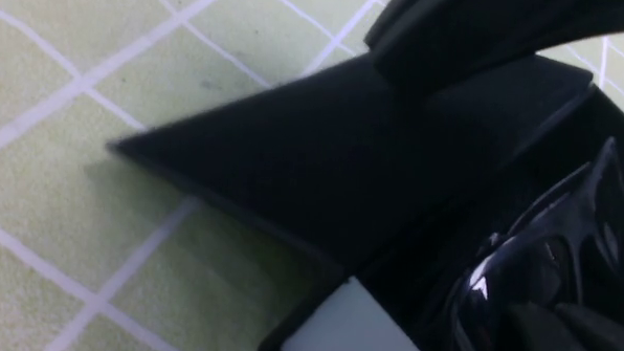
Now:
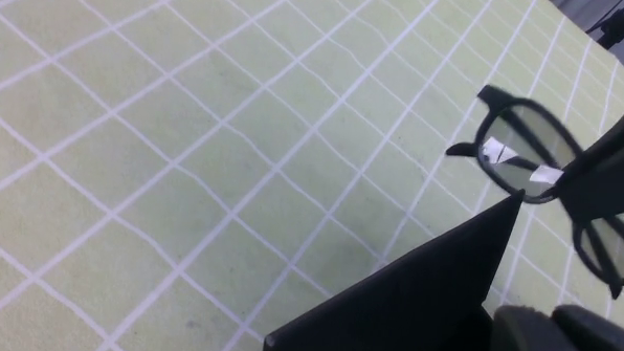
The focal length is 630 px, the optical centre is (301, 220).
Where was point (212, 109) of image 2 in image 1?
out of view
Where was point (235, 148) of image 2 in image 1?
out of view
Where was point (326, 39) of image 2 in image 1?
out of view
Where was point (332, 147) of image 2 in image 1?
out of view
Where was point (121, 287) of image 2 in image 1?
[96, 21]
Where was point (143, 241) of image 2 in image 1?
out of view
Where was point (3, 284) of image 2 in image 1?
out of view
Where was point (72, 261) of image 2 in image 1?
out of view
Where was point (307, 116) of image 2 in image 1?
out of view
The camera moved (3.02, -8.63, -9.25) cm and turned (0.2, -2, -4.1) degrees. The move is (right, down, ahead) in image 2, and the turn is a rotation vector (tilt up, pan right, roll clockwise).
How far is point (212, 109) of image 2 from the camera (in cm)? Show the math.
Match in image 1: out of view, so can't triangulate
Depth by eye ≈ 35.7 cm
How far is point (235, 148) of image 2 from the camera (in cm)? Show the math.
Match in image 1: out of view, so can't triangulate
Depth by eye ≈ 34.7 cm
